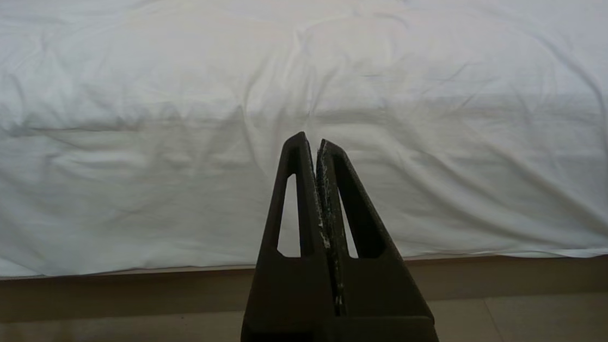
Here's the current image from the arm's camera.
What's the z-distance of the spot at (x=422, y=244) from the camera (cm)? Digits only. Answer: 46.9
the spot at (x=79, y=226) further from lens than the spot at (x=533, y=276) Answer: No.
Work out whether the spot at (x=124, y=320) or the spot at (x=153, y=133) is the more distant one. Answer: spot at (x=124, y=320)
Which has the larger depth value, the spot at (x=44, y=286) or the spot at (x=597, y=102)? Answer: spot at (x=44, y=286)
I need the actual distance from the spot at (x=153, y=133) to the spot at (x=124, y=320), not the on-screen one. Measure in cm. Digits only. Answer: 55.8
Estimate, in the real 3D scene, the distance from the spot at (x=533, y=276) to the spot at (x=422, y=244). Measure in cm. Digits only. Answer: 47.0
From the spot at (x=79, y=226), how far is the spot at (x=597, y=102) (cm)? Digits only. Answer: 58.9
